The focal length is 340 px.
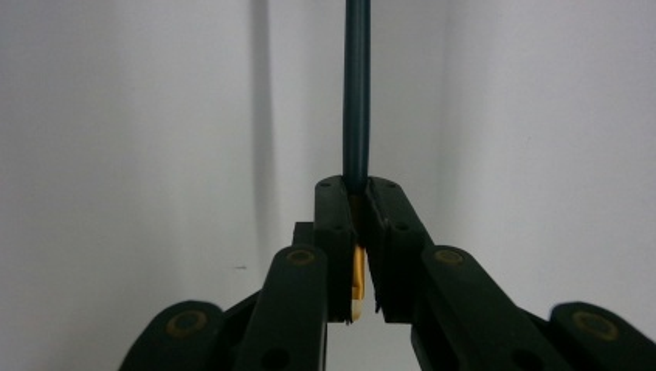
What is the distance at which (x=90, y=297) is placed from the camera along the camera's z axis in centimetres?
14.7

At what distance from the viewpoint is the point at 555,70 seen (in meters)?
0.174

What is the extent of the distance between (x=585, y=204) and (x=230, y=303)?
20.5cm

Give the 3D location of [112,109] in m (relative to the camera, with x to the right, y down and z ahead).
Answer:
(-0.086, -0.030, 0.134)

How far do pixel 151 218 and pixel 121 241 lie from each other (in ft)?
0.053

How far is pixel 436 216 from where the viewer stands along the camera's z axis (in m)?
0.176

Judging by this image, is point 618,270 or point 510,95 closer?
point 510,95

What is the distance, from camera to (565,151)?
7.29 inches

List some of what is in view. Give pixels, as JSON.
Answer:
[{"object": "thin dark stick", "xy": [355, 92]}]

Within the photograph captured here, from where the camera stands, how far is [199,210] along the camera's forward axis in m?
0.149

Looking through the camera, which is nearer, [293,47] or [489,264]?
[293,47]

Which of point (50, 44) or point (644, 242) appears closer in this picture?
point (50, 44)

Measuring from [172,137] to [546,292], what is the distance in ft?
0.734

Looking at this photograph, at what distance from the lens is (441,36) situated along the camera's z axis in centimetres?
15.7

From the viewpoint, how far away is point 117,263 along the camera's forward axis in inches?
5.76

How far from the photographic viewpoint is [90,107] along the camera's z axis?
0.433ft

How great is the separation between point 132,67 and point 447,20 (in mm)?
138

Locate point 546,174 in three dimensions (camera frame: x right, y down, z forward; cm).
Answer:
(12.1, -0.6, 18.5)
